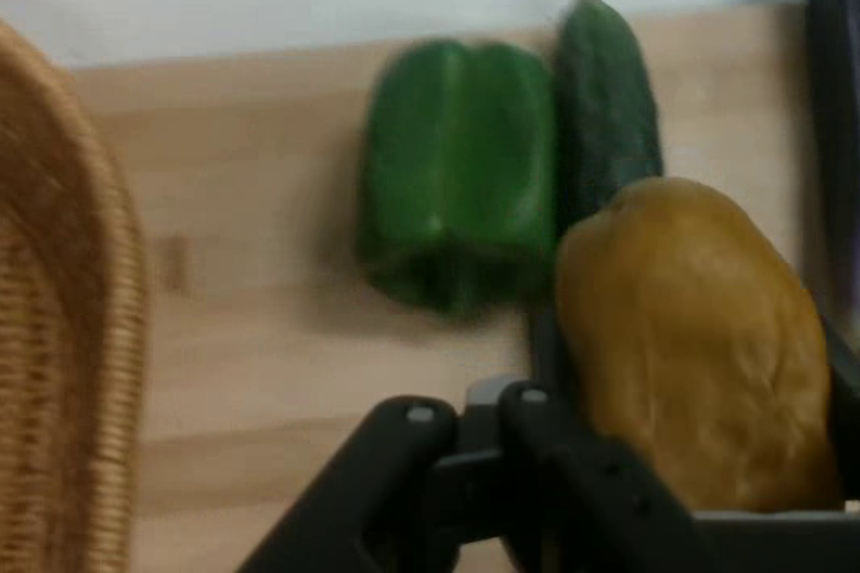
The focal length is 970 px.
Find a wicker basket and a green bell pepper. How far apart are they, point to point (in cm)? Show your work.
Wicker basket: pixel (73, 297), depth: about 32.3 cm
Green bell pepper: pixel (457, 192), depth: about 29.8 cm
Difference in the image plane: about 13.2 cm
Depth difference = 32.3 - 29.8 = 2.5 cm
Total distance = sqrt(difference in the image plane^2 + depth difference^2) = sqrt(13.2^2 + 2.5^2) = 13.4 cm
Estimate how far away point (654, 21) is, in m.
0.38
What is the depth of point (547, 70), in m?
0.34
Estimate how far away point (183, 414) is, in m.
0.33
